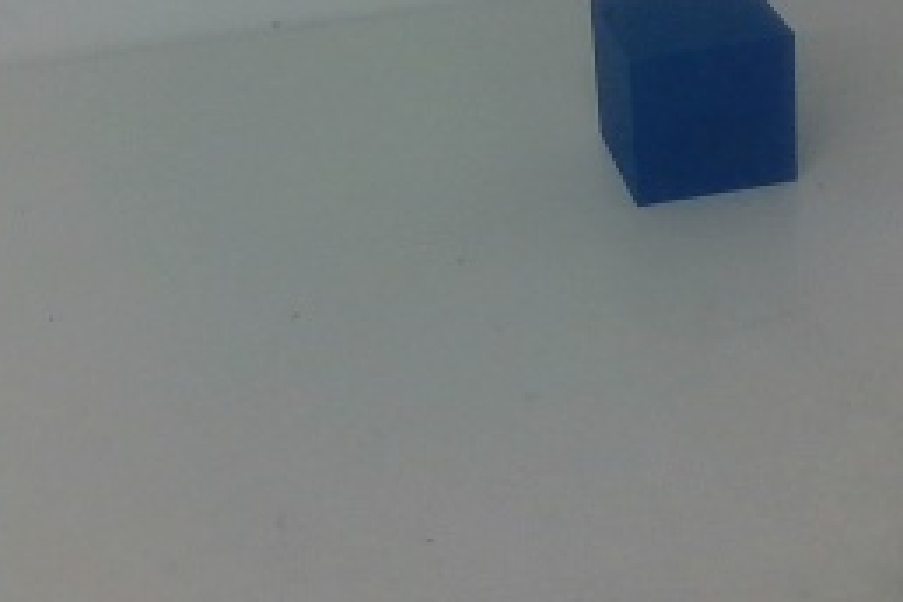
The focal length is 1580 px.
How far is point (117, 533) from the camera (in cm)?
39.4
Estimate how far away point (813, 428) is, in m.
0.39
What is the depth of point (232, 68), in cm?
63.5
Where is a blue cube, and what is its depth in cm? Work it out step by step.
Position in the image: (691, 40)
Endpoints: (601, 103), (791, 73)
Size in the image = √((791 - 601)² + (103 - 73)²) = 192 px
True size ≈ 5.9 cm
Distance from the camera = focal length × true size / size in the image = 1580 × 5.9 / 192 = 48.6 cm
